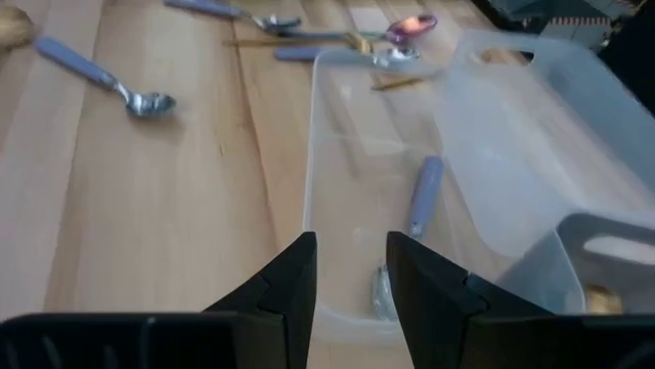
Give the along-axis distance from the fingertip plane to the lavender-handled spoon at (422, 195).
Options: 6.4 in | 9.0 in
6.4 in

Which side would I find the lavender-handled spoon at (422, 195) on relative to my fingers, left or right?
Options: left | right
right

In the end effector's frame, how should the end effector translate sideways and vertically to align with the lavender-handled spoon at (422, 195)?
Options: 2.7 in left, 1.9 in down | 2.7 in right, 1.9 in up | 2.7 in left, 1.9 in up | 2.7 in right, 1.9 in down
2.7 in right, 1.9 in down

